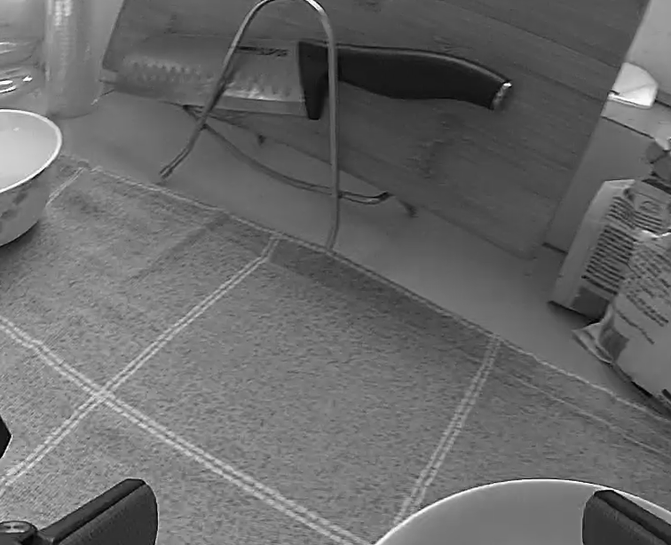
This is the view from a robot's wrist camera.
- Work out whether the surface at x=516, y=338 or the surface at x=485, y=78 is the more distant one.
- the surface at x=516, y=338
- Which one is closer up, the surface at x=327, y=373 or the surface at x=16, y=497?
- the surface at x=16, y=497
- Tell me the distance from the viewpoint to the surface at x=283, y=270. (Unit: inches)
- approximately 15.4 in
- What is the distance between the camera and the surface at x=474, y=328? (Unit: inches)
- approximately 14.6 in
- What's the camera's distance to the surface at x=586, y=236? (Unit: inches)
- approximately 15.0 in
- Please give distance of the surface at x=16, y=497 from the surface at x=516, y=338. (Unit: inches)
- approximately 10.9 in
